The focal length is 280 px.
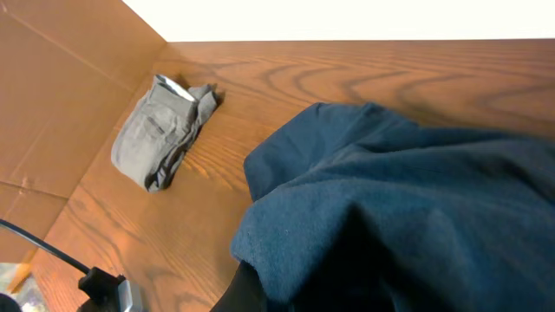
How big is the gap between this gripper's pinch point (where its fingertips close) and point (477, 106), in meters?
0.40

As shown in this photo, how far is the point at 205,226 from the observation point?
1.762 feet

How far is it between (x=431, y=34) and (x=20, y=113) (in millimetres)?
967

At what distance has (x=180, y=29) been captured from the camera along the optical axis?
847mm

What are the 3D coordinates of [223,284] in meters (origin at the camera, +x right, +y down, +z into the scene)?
(-0.085, 0.215, 0.463)

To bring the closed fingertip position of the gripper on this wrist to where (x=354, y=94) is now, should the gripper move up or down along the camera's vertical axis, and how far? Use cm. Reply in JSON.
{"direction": "up", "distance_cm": 14.0}

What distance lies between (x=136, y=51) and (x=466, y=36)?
0.90 metres

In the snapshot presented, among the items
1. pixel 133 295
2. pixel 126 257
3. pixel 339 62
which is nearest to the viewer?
pixel 133 295

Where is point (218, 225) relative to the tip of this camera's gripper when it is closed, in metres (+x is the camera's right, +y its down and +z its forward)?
(-0.105, 0.097, 0.427)

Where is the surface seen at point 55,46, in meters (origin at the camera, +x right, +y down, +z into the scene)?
(-0.593, -0.293, 0.751)

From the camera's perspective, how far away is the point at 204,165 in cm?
61.3

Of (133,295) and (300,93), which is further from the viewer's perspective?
(300,93)

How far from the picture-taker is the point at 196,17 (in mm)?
735

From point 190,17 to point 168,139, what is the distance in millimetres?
347

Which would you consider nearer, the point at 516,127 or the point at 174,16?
the point at 516,127

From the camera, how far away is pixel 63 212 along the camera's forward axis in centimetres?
85.2

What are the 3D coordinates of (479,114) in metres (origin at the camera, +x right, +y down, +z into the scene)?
(0.271, -0.053, 0.370)

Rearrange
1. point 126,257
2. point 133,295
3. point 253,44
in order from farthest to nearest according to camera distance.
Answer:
point 253,44 > point 126,257 > point 133,295

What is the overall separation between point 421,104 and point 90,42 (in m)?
0.88

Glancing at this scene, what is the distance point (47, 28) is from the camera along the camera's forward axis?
72.9 centimetres

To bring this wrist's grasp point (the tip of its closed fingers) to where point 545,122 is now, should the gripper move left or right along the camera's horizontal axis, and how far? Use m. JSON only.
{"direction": "right", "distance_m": 0.320}

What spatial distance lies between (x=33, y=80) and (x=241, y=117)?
1.934ft

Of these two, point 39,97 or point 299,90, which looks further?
point 39,97

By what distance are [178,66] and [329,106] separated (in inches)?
23.12

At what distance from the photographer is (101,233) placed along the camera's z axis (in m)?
0.70

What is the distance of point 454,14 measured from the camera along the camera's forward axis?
387mm

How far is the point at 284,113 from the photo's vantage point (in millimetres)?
556
